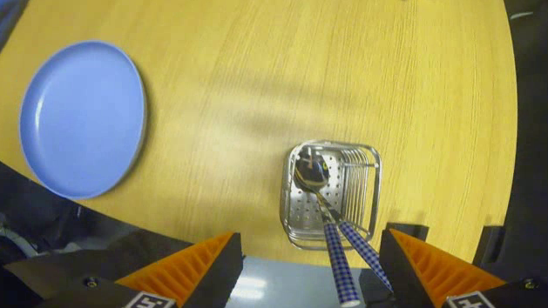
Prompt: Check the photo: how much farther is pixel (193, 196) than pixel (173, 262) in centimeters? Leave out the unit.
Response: 19.1

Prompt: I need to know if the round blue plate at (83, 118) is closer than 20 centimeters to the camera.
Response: No.

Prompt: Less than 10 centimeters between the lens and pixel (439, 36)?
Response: No.

